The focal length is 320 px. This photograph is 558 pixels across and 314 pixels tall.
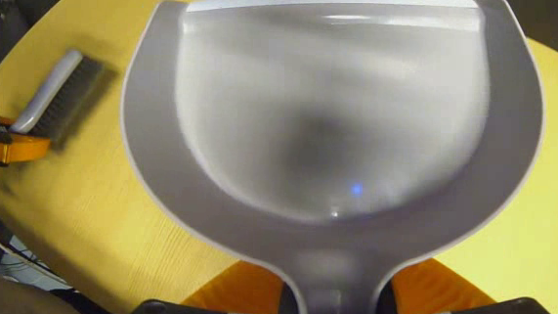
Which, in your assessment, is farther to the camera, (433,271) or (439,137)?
(439,137)

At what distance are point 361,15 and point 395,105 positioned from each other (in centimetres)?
5.9

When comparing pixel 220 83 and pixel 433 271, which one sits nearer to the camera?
pixel 433 271

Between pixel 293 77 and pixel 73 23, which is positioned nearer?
pixel 293 77

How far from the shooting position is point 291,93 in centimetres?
16.0

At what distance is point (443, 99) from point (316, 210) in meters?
0.093

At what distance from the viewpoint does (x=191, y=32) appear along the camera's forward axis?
16.9 cm

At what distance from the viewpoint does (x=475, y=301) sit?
0.078m

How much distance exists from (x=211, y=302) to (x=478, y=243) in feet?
1.004

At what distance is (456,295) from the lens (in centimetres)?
8.4

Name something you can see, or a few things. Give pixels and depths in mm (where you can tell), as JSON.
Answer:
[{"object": "grey dustpan", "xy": [331, 105], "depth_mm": 155}, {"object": "bench", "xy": [116, 231], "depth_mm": 315}, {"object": "broom", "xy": [60, 92]}]

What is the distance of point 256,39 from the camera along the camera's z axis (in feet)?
0.526

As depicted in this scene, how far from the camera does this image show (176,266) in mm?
301

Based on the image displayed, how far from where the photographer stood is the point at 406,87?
0.484 feet

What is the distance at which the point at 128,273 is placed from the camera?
29.9 cm

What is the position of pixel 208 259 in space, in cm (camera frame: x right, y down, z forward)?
(-7.4, 12.1, 30.2)

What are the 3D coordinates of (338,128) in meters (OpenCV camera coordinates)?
(0.030, -0.016, 0.155)

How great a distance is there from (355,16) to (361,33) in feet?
0.039
